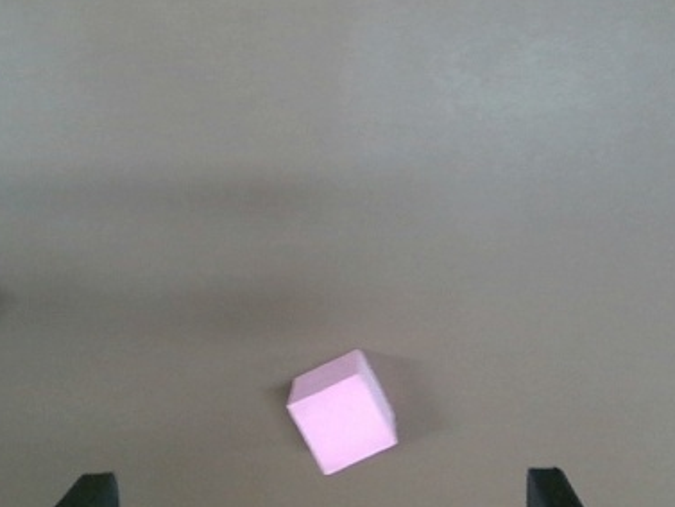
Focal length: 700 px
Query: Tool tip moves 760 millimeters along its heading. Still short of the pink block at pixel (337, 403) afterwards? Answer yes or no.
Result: no
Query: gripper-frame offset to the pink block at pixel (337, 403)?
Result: 11 millimeters left, 111 millimeters down, 338 millimeters forward
